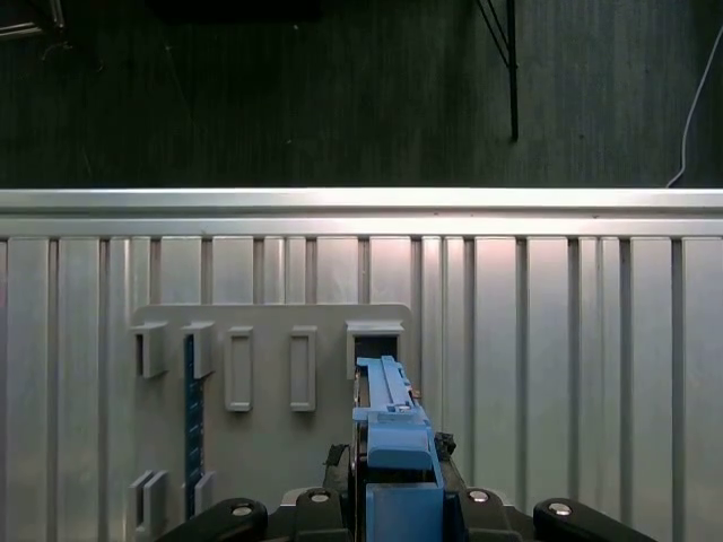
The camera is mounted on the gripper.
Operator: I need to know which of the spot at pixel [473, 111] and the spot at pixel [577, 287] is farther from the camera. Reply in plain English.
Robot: Probably the spot at pixel [473, 111].
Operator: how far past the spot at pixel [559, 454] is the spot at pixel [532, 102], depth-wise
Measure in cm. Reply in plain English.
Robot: 82.6 cm, approximately.
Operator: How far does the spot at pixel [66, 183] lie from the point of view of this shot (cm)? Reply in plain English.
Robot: Depth: 116.2 cm.
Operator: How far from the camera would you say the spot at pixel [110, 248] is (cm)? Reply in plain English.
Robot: Around 33.7 cm.
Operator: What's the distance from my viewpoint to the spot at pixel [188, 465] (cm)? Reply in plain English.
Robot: I'd estimate 30.2 cm.
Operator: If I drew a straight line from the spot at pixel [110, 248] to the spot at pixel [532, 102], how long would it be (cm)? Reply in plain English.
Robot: I get 112.9 cm.
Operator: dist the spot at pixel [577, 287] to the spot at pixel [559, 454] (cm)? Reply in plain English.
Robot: Straight line: 12.7 cm.
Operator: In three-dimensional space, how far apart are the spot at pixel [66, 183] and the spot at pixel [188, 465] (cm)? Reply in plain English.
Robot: approx 114.5 cm
